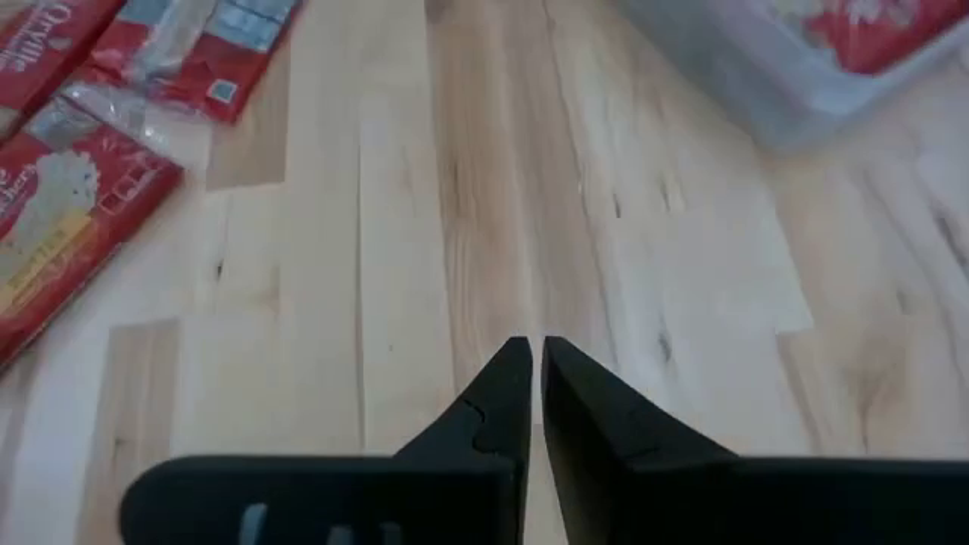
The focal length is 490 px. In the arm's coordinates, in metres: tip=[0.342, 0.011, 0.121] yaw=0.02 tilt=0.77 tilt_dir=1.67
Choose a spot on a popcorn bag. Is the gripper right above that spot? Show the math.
Popcorn bag: at (85, 182)
Where the gripper would land: (531, 424)
Error right in the image ≈ -0.239 m
Error up in the image ≈ 0.126 m
Image right, in the arm's axes = (cos(yaw), sin(yaw)) = (cos(0.02), sin(0.02)) = (1.000, 0.020)
Image up, in the arm's axes = (-sin(yaw), cos(yaw)) = (-0.020, 1.000)
Move = error right · image right + error up · image up = -0.239 · (1.000, 0.020) + 0.126 · (-0.020, 1.000) = (-0.242, 0.121) m
Goal = tip + move = (0.342, 0.011) + (-0.242, 0.121) = (0.100, 0.132) m
Distance to move = √((-0.242)² + 0.121²) = 0.271 m
Lined up (within 0.02 m)? 0.271 ≥ 0.02, so no
